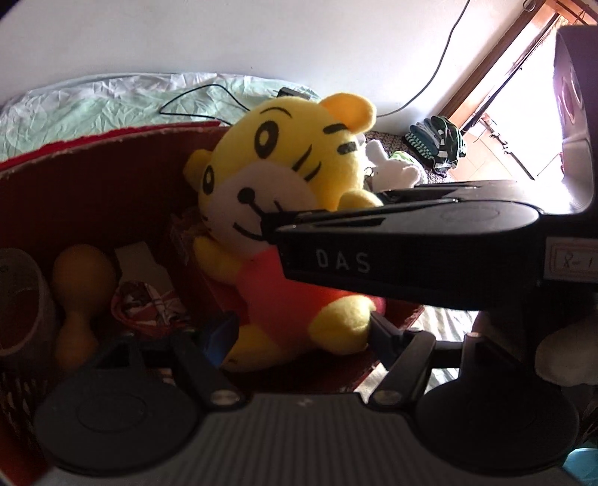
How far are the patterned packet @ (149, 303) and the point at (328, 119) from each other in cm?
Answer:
17.3 centimetres.
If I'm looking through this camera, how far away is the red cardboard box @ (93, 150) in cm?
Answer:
12.5 centimetres.
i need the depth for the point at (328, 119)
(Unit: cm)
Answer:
14.3 centimetres.
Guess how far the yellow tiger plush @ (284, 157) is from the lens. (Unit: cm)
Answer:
14.1 centimetres.
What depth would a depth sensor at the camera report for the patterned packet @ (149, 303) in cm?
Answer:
17.7 centimetres.
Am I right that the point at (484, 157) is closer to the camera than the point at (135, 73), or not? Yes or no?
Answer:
No.
